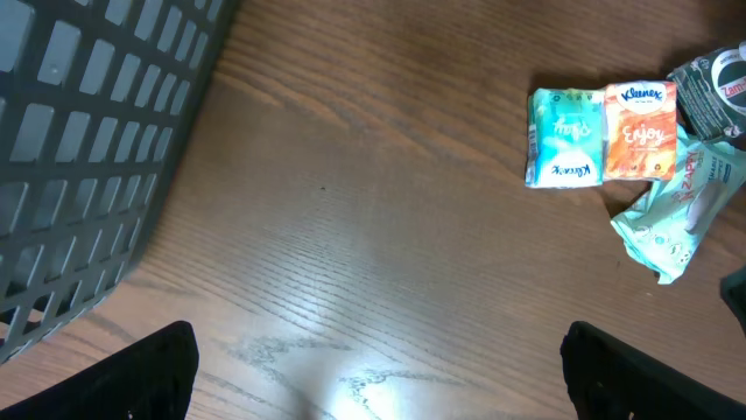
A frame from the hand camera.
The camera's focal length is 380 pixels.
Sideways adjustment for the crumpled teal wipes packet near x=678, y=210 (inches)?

right by 8.9

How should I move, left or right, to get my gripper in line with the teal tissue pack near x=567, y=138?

right

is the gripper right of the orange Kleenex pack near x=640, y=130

no

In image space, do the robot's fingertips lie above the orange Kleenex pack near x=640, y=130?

no

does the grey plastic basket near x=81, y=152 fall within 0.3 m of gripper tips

yes

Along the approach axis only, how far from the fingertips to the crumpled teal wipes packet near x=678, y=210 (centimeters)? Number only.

18.2

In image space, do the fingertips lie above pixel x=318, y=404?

yes

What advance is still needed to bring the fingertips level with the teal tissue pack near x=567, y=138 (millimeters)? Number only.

207

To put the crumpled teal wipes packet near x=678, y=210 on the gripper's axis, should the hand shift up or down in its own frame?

down

